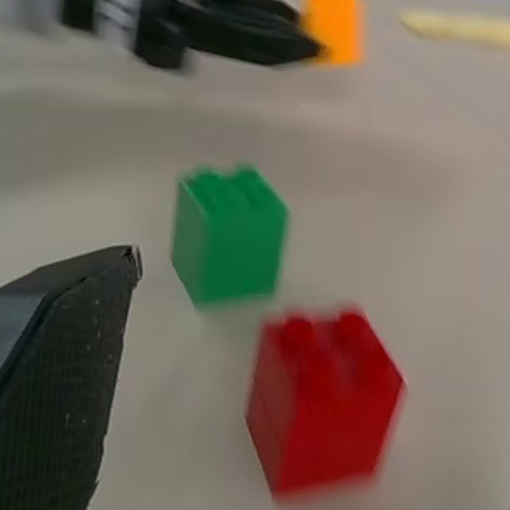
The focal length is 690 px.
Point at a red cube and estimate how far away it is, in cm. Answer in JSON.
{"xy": [322, 397], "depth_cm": 17.1}
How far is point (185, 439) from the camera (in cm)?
19.4
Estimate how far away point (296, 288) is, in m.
0.270
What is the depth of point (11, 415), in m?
0.063
